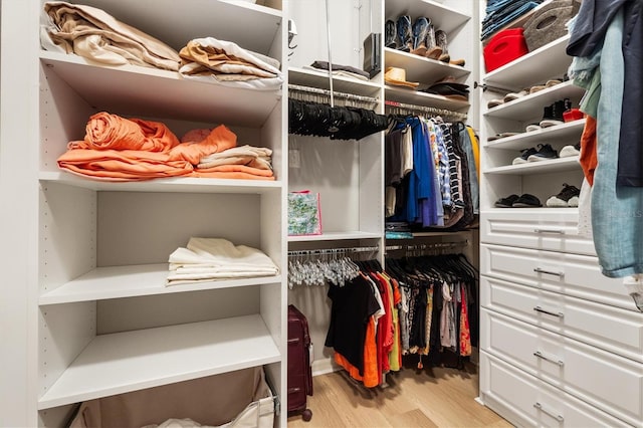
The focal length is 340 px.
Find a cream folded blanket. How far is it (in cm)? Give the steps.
Pixel: (217, 261)
Edges: (170, 261), (272, 261)
Size in pixels = 272 − 170 = 102 px
True size ≈ 41.2 cm
Distance from the camera = focal length × true size ÷ size in pixels = 340 × 41.2 ÷ 102 = 137.3 cm
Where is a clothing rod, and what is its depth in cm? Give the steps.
Pixel: (333, 251)
Edges: (288, 253), (379, 248)
Size in pixels = √((379 − 288)² + (253 − 248)²) = 91 px
True size ≈ 51.4 cm
Distance from the camera = focal length × true size ÷ size in pixels = 340 × 51.4 ÷ 91 = 192.0 cm
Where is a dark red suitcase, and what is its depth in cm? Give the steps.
Pixel: (298, 364)
Edges: (293, 305), (304, 420)
Size in pixels = √((304 − 293)² + (420 − 305)²) = 116 px
True size ≈ 62.1 cm
Distance from the camera = focal length × true size ÷ size in pixels = 340 × 62.1 ÷ 116 = 182.0 cm
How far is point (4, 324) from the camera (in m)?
1.07
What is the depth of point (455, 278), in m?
2.17
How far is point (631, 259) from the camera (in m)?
0.97
